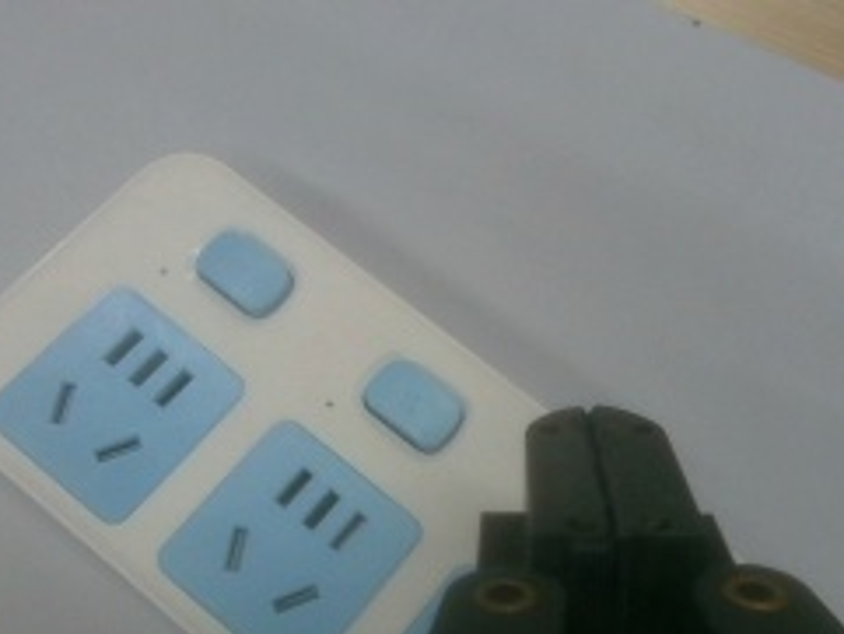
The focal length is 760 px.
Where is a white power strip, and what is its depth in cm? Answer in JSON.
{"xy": [260, 432], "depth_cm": 13.7}
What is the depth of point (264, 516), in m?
0.133
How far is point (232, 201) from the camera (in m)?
0.150
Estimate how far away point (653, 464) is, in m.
0.099
